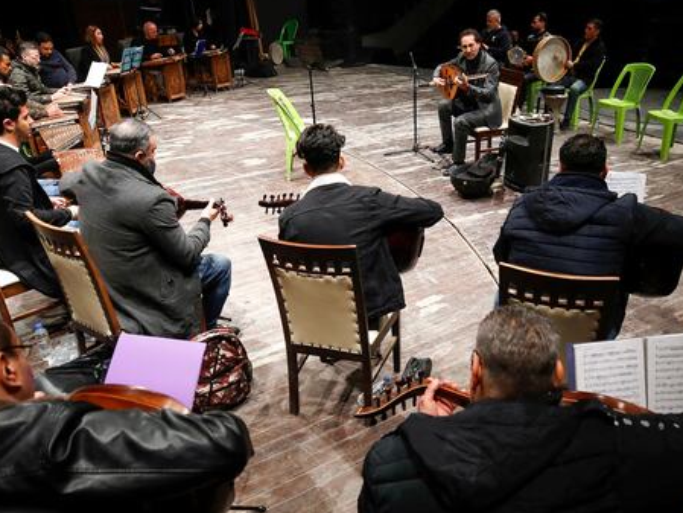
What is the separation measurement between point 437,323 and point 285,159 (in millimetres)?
3678

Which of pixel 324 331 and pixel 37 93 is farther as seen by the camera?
pixel 37 93

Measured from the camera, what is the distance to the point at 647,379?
1.67m

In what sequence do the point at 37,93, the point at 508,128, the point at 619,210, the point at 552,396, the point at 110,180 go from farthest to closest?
the point at 37,93, the point at 508,128, the point at 110,180, the point at 619,210, the point at 552,396

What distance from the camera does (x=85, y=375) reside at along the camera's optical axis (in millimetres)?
2629

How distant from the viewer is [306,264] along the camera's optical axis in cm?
256

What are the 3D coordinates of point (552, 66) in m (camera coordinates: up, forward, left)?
(2.19, 6.63, -2.44)

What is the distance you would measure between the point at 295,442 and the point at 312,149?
1357mm

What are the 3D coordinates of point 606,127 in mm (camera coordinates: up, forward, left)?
(1783, 7779, -3635)

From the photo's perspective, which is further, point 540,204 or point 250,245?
point 250,245

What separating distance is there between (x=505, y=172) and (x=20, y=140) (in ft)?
13.2

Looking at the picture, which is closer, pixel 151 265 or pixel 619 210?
pixel 619 210

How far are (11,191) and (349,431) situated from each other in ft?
7.00

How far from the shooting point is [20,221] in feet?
11.1

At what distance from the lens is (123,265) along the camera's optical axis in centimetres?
292

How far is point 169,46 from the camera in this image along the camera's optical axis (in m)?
9.99

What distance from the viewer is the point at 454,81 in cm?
626

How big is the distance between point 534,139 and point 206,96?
21.8 feet

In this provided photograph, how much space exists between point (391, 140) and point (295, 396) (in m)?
4.99

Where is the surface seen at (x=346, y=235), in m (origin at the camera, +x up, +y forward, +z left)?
(0.09, 2.68, -0.03)

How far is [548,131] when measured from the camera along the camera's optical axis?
538cm

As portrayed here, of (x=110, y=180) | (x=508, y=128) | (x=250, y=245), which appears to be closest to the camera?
(x=110, y=180)

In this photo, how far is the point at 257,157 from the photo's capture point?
6.90 m
